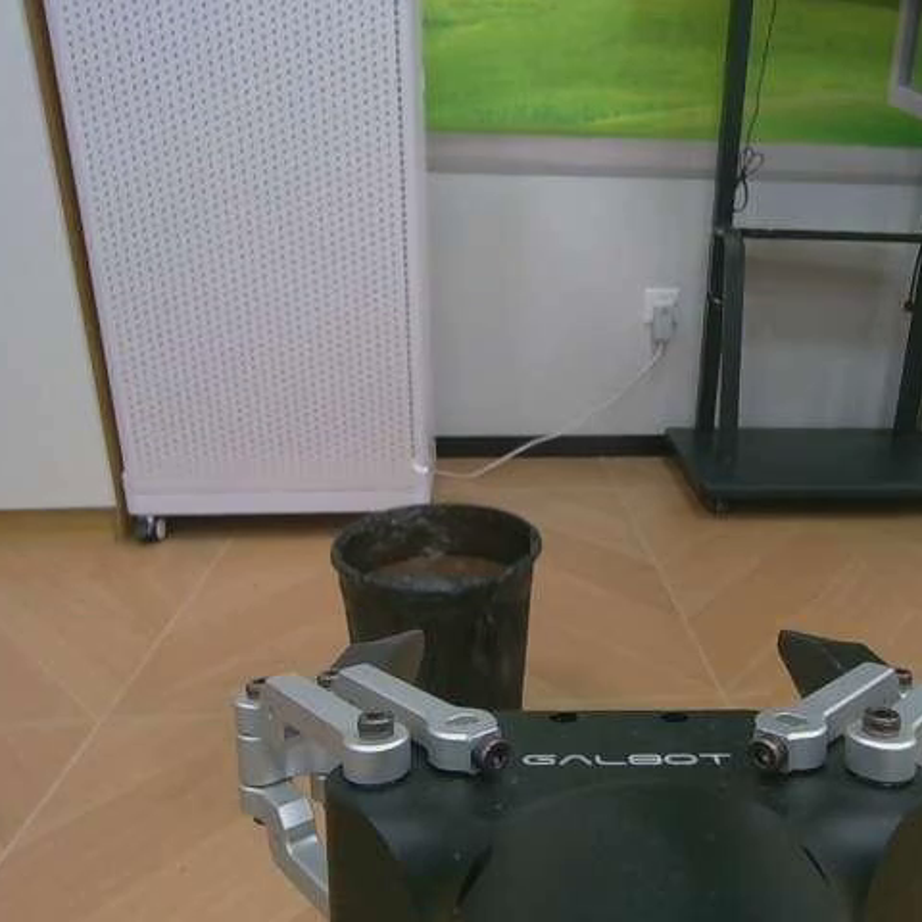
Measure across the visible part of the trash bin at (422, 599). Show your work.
Real size ≈ 19.9 cm
Opposite edges: (341, 589), (528, 613)
Size in the image = sqrt((528 - 341)^2 + (613 - 589)^2) = 189 px
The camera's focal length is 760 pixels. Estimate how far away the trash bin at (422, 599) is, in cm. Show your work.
Distance from the camera = focal length * real size / size in the image = 760 * 19.9 / 189 = 80.0 cm
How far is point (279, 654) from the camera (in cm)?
109.7
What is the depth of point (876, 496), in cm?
176.5
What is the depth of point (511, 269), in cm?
181.7
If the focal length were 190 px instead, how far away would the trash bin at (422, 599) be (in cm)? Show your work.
Distance from the camera = focal length * real size / size in the image = 190 * 19.9 / 189 = 20.0 cm
